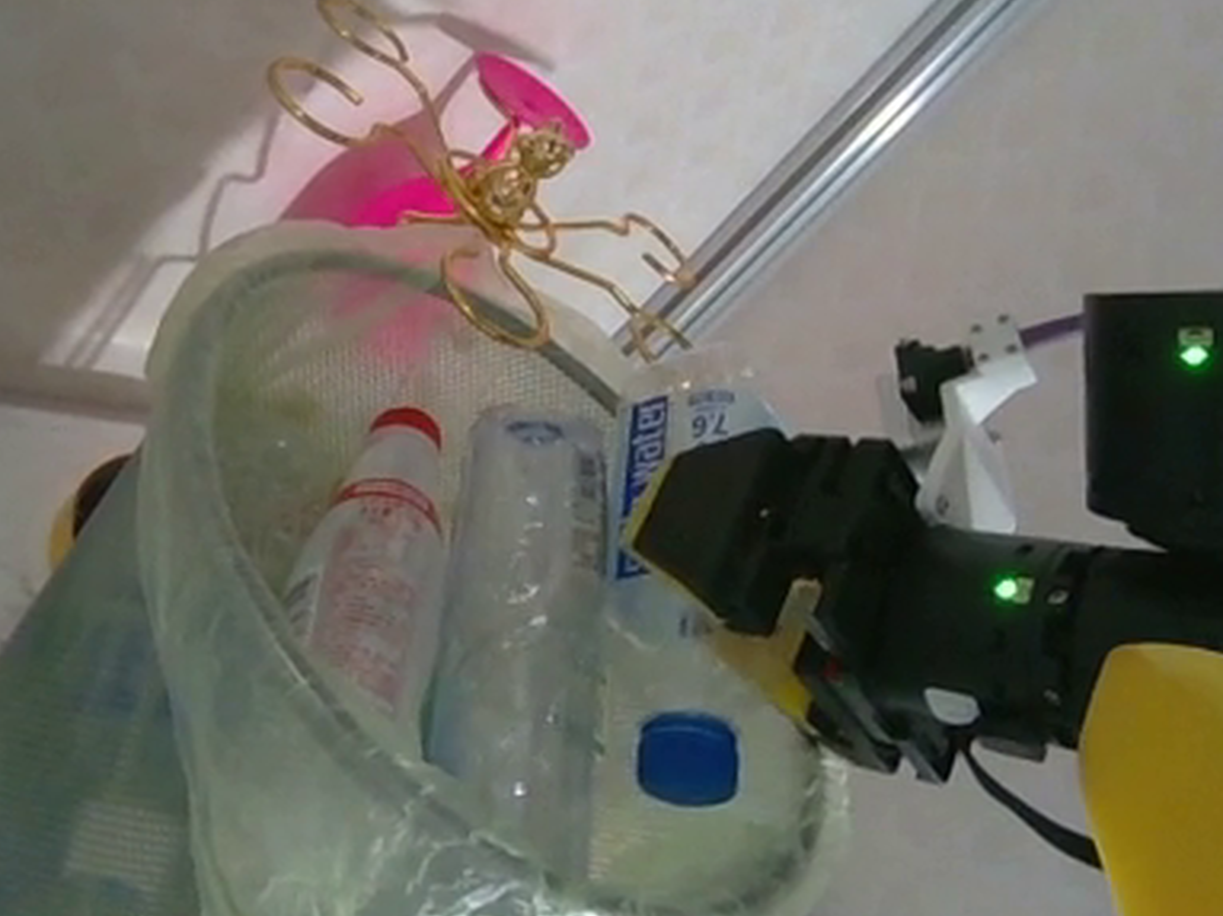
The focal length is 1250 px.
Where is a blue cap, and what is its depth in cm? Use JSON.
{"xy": [684, 764], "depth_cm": 40.8}
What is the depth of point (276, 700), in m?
0.303
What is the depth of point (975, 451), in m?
0.390
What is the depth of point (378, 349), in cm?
49.8
